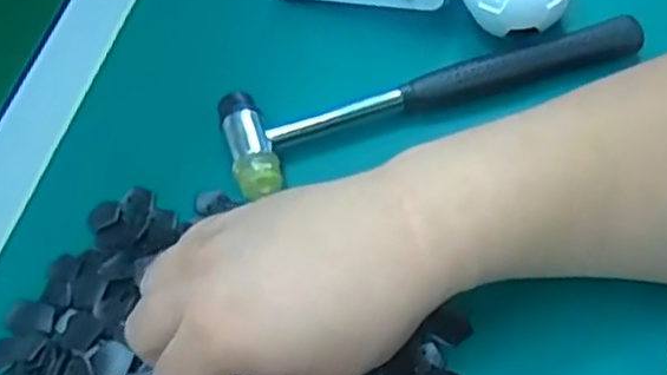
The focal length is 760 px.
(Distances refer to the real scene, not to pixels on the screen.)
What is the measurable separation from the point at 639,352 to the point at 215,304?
200mm

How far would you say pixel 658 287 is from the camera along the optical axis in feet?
1.135

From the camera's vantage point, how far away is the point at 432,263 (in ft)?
0.963

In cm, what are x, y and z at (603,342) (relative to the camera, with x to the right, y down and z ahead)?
(13.1, 7.4, 34.8)

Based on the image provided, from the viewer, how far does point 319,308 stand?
0.290m

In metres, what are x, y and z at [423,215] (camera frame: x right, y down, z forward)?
(0.035, 0.011, 0.294)

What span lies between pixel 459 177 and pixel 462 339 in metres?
0.099

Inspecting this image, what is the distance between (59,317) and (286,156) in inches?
5.58

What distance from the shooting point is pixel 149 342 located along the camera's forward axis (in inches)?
12.87

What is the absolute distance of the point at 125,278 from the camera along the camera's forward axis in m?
0.397

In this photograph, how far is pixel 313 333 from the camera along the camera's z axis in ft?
0.955

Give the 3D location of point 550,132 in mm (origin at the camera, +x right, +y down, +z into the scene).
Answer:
(90, -22, 310)

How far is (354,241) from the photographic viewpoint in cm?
29.6

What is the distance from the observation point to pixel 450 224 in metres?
0.293

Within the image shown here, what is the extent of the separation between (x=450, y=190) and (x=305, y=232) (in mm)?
60

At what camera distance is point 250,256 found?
30.6 cm

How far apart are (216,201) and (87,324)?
0.298ft

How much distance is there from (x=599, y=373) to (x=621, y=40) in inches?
7.33
